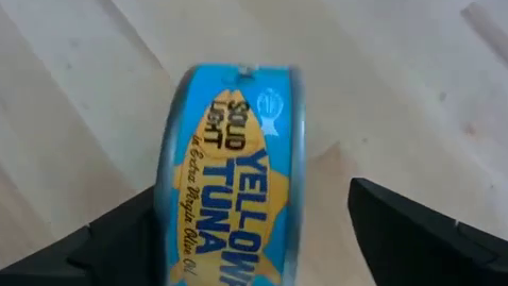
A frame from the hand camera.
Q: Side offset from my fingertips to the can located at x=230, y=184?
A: 1.2 centimeters left
